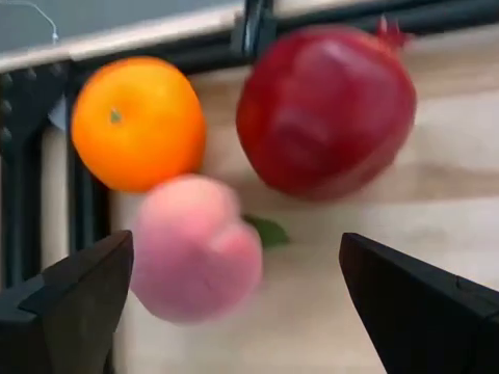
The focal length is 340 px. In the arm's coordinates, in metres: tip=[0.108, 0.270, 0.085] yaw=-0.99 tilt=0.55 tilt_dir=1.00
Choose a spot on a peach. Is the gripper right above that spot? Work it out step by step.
Peach: pixel (193, 247)
Going straight down, the gripper lands at: (268, 244)
Error right in the image ≈ -0.026 m
Error up in the image ≈ -0.001 m
Image right, in the arm's axes = (cos(yaw), sin(yaw)) = (cos(-0.99), sin(-0.99)) = (0.549, -0.836)
Image up, in the arm's axes = (-sin(yaw), cos(yaw)) = (0.836, 0.549)
Move = error right · image right + error up · image up = -0.026 · (0.549, -0.836) + (-0.001) · (0.836, 0.549) = (-0.015, 0.021) m
New position = tip + move = (0.108, 0.270) + (-0.015, 0.021) = (0.093, 0.291) m
Length of the move = √((-0.015)² + 0.021²) = 0.026 m
Lined up (within 0.02 m)? 0.026 ≥ 0.02, so no
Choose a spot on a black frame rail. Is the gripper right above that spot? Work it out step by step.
Black frame rail: pixel (24, 178)
Going straight down, the gripper lands at: (268, 244)
Error right in the image ≈ -0.161 m
Error up in the image ≈ 0.044 m
Image right, in the arm's axes = (cos(yaw), sin(yaw)) = (cos(-0.99), sin(-0.99)) = (0.549, -0.836)
Image up, in the arm's axes = (-sin(yaw), cos(yaw)) = (0.836, 0.549)
Move = error right · image right + error up · image up = -0.161 · (0.549, -0.836) + 0.044 · (0.836, 0.549) = (-0.052, 0.159) m
New position = tip + move = (0.108, 0.270) + (-0.052, 0.159) = (0.056, 0.429) m
Length of the move = √((-0.052)² + 0.159²) = 0.167 m
Lined up (within 0.02 m)? 0.167 ≥ 0.02, so no
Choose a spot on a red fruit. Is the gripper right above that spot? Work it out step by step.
Red fruit: pixel (325, 110)
Going straight down, the gripper lands at: (268, 244)
Error right in the image ≈ 0.030 m
Error up in the image ≈ 0.055 m
Image right, in the arm's axes = (cos(yaw), sin(yaw)) = (cos(-0.99), sin(-0.99)) = (0.549, -0.836)
Image up, in the arm's axes = (-sin(yaw), cos(yaw)) = (0.836, 0.549)
Move = error right · image right + error up · image up = 0.030 · (0.549, -0.836) + 0.055 · (0.836, 0.549) = (0.062, 0.005) m
New position = tip + move = (0.108, 0.270) + (0.062, 0.005) = (0.170, 0.275) m
Length of the move = √(0.062² + 0.005²) = 0.062 m
Lined up (within 0.02 m)? 0.062 ≥ 0.02, so no
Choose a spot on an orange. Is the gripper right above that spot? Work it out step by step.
Orange: pixel (138, 123)
Going straight down, the gripper lands at: (268, 244)
Error right in the image ≈ -0.058 m
Error up in the image ≈ 0.061 m
Image right, in the arm's axes = (cos(yaw), sin(yaw)) = (cos(-0.99), sin(-0.99)) = (0.549, -0.836)
Image up, in the arm's axes = (-sin(yaw), cos(yaw)) = (0.836, 0.549)
Move = error right · image right + error up · image up = -0.058 · (0.549, -0.836) + 0.061 · (0.836, 0.549) = (0.019, 0.082) m
New position = tip + move = (0.108, 0.270) + (0.019, 0.082) = (0.127, 0.352) m
Length of the move = √(0.019² + 0.082²) = 0.084 m
Lined up (within 0.02 m)? 0.084 ≥ 0.02, so no
